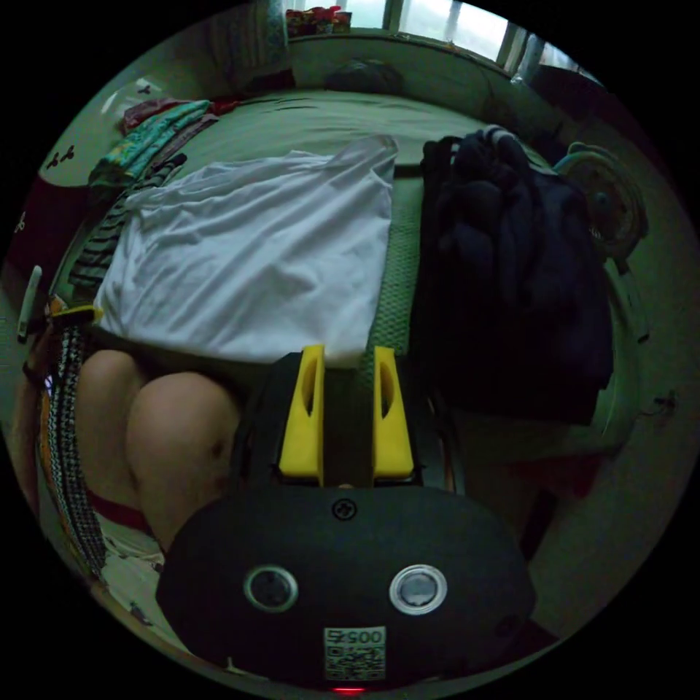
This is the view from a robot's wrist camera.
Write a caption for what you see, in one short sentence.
A gripper with yellow jaws faces white and dark clothes on a green-covered bed.
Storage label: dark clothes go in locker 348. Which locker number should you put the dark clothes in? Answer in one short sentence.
The dark clothes go in locker 348.
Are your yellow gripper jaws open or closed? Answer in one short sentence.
The yellow gripper jaws are open.
The spot at (478, 207) vs the t-shirt @ (255, 255), which is nearer the lens? Reply in plain English.
That's the spot at (478, 207).
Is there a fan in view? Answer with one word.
Yes
